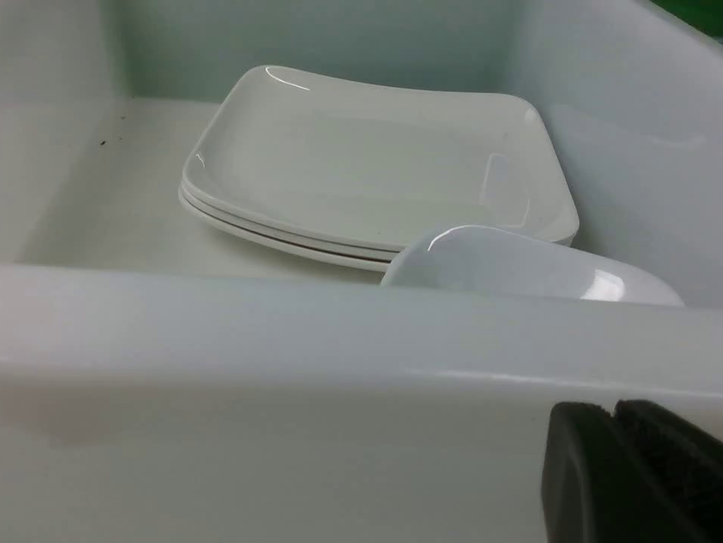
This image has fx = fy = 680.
Give me the depth of the point at <129, 419>. Answer in a sentence.
The picture puts the point at <129, 419> at a depth of 130 millimeters.
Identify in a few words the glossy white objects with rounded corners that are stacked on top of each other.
Stacked rectangular plates
Quick one: depth of the white bin at <309, 332>? Answer in a sentence.
The depth of the white bin at <309, 332> is 133 millimeters.
need distance the white bin at <309, 332> to the point at <23, 162>
Answer in a sentence.
From the white bin at <309, 332> to the point at <23, 162> it is 323 millimeters.
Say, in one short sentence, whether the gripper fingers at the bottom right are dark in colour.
Yes, the gripper fingers are dark.
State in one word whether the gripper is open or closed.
Closed
